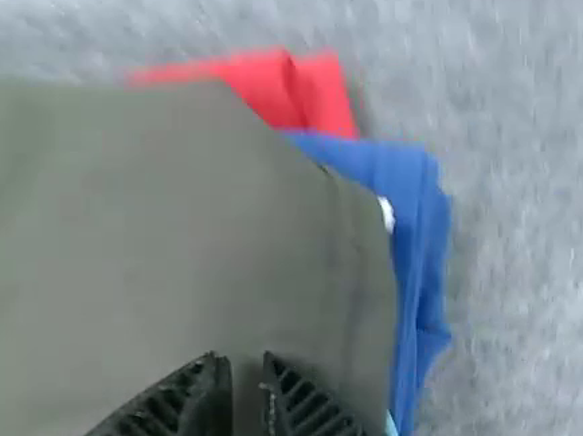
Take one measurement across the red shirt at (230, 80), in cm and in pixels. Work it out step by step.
True span ≈ 7.6 cm
Opposite edges: (144, 69), (349, 97)
Apparent span = √((349 − 144)² + (97 − 69)²) = 207 px
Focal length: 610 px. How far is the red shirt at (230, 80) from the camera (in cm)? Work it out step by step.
Distance = focal length × true span / apparent span = 610 × 7.6 / 207 = 22.4 cm
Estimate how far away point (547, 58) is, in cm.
23.8
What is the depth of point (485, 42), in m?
0.23
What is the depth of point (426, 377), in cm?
24.0
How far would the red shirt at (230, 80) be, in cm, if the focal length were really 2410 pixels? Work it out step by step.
Distance = focal length × true span / apparent span = 2410 × 7.6 / 207 = 88.5 cm
